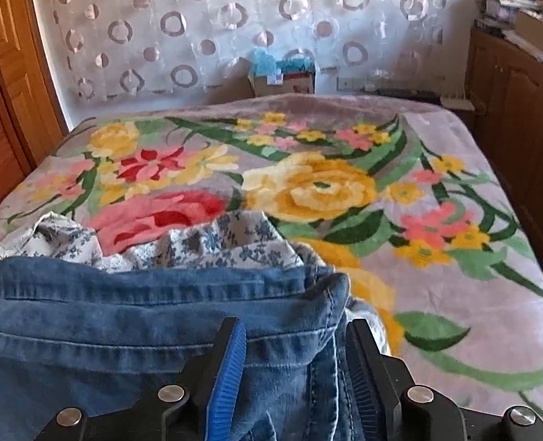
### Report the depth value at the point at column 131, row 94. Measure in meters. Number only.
1.96

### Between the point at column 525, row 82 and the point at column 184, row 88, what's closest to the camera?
point at column 525, row 82

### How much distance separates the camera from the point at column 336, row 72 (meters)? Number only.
1.80

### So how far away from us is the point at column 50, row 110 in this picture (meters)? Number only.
1.92

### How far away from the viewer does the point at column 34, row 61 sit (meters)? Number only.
1.71

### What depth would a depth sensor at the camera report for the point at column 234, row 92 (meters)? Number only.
1.92

